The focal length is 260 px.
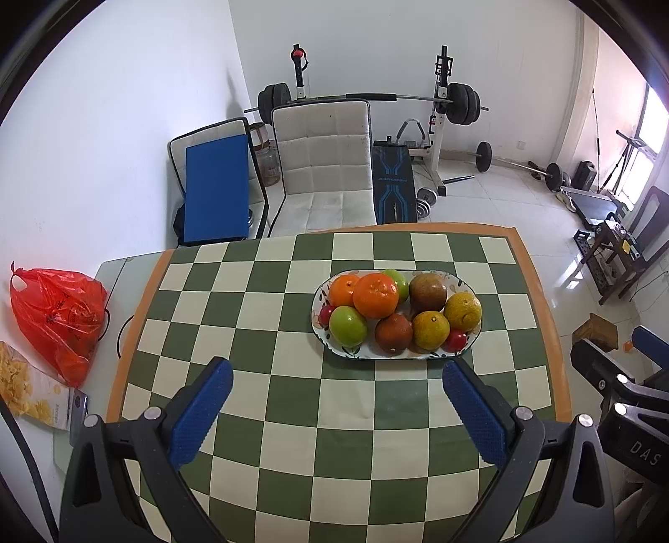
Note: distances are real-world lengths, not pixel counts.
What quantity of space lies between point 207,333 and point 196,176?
2.630 feet

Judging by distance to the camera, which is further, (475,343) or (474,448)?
(475,343)

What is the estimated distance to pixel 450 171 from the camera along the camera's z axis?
1.920 m

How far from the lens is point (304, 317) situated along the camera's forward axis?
42.6 centimetres

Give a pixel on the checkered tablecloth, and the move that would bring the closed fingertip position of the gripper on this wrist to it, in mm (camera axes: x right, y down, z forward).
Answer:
(293, 401), offset (-63, 139, 216)

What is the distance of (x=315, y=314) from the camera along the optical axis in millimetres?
399

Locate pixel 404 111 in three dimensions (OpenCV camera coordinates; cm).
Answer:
(55.5, -139.2, 168.3)

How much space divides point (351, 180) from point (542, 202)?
191.0cm

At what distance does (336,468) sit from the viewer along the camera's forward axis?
0.285 m

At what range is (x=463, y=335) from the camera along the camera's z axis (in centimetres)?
34.1

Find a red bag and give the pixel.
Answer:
[59,313]

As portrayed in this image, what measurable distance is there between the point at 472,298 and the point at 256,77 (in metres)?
2.189

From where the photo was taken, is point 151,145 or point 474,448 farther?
point 151,145

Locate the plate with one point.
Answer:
(422,355)

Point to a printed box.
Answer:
[29,389]

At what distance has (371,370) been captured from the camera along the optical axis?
36.6 centimetres

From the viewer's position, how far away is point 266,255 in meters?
0.514

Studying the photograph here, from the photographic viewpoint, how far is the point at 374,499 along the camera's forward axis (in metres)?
0.253

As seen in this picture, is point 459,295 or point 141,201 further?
point 141,201

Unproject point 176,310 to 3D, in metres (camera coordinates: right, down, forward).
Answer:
(-0.329, 0.057, 0.453)

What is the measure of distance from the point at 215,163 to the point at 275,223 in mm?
367

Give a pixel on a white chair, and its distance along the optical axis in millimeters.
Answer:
(324, 167), 1025 millimeters
